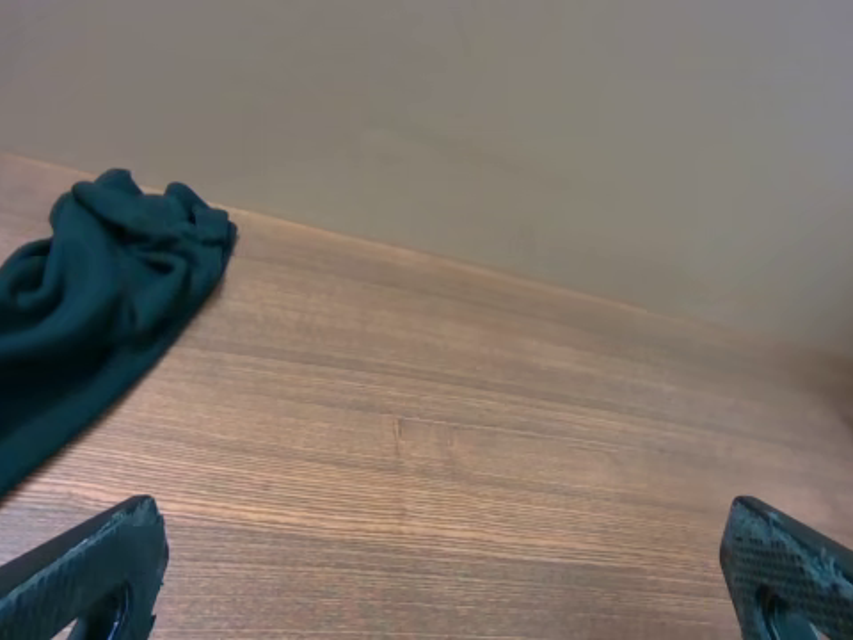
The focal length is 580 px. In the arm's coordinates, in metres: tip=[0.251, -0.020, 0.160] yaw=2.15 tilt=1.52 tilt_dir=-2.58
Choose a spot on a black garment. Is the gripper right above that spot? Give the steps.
Black garment: pixel (18, 347)
Spot straight below the gripper: below the image
Error right in the image ~ -0.176 m
Error up in the image ~ 0.166 m
Image right, in the arm's axes = (cos(yaw), sin(yaw)) = (cos(2.15), sin(2.15)) = (-0.547, 0.837)
Image up, in the arm's axes = (-sin(yaw), cos(yaw)) = (-0.837, -0.547)
Move = error right * image right + error up * image up = -0.176 * (-0.547, 0.837) + 0.166 * (-0.837, -0.547) = (-0.043, -0.238) m
New position = tip + move = (0.251, -0.020) + (-0.043, -0.238) = (0.208, -0.258) m
Distance to move = sqrt((-0.043)**2 + (-0.238)**2) = 0.242 m
Lined up (within 0.02 m)? 0.242 >= 0.02, so no
